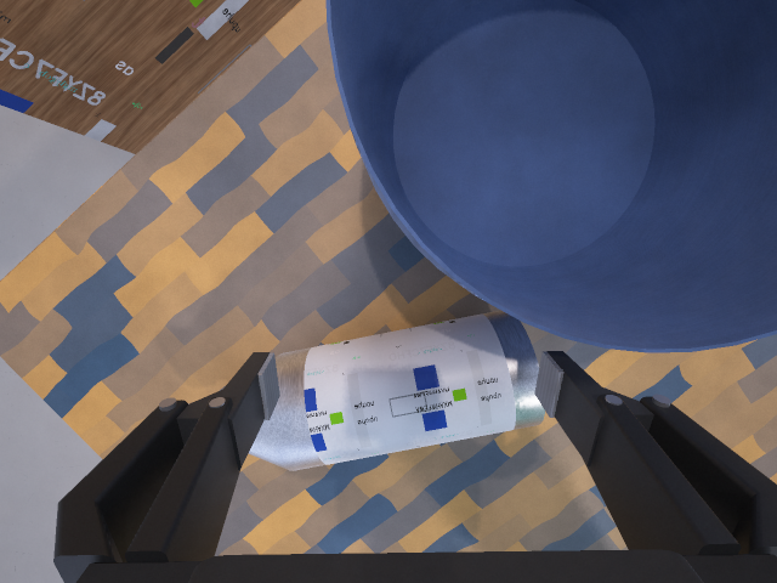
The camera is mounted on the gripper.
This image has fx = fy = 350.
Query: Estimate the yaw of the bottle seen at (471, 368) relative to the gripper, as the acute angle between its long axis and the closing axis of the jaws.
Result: 11 degrees.
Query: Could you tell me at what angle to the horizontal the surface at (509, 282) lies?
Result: 75 degrees.
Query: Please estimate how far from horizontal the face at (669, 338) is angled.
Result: 90 degrees.
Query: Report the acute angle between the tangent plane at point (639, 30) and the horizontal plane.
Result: 70 degrees.
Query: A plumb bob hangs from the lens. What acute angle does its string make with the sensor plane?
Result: 83 degrees.
